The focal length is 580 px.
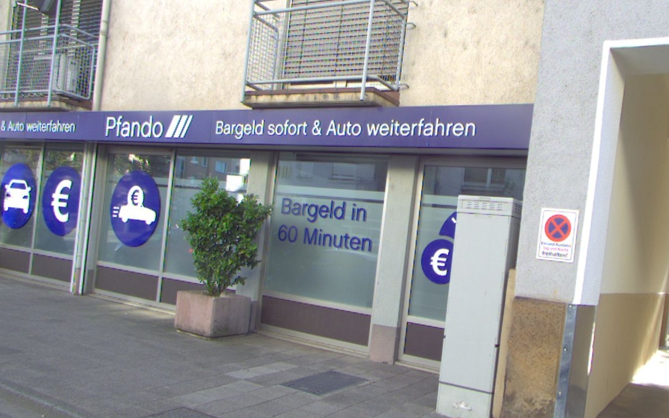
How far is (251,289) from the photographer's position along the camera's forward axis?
811 cm

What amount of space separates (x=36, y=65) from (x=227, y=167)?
3413 mm

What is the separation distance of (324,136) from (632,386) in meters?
5.12

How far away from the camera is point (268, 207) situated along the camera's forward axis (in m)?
8.16

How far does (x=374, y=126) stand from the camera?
6.70 metres

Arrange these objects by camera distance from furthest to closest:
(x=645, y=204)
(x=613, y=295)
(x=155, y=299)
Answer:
1. (x=155, y=299)
2. (x=645, y=204)
3. (x=613, y=295)

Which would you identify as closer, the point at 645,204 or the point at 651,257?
the point at 645,204

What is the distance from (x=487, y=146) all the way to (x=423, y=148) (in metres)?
0.73

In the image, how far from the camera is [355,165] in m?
8.79

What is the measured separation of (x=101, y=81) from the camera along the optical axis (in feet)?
34.2

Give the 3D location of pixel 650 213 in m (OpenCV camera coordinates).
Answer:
(4.44, 0.03, 7.71)

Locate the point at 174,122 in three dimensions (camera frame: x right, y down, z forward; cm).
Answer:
(-220, -114, 861)

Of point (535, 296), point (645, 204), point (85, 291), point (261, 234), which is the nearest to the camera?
point (535, 296)

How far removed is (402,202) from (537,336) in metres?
2.82

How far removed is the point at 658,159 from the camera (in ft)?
25.6

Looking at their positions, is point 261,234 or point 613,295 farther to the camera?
point 261,234

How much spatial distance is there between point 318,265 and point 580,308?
3.92 m

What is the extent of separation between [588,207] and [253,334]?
5.11 metres

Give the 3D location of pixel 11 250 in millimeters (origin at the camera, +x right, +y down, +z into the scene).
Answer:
(-5995, 797, 11657)

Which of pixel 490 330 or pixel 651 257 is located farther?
pixel 651 257

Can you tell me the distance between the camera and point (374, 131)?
21.9 ft

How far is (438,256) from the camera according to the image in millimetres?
6642

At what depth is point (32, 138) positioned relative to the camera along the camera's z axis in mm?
10586
